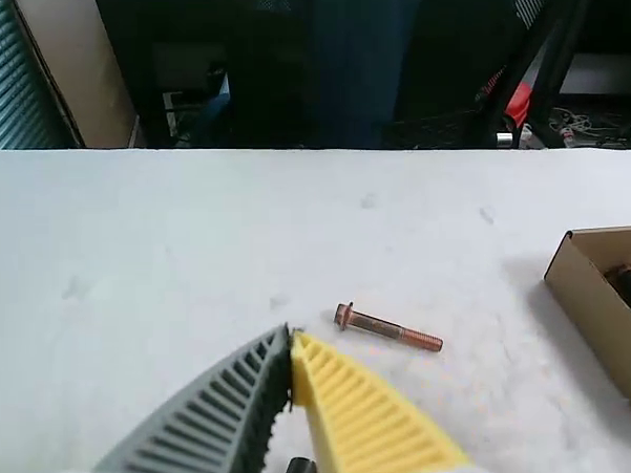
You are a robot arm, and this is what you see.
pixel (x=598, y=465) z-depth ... 10.7 inches.
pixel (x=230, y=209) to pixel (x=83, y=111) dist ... 51.2 inches.
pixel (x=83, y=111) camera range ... 59.3 inches.
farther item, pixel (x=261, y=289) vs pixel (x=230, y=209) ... Pixel (x=230, y=209).
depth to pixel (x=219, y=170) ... 19.5 inches.
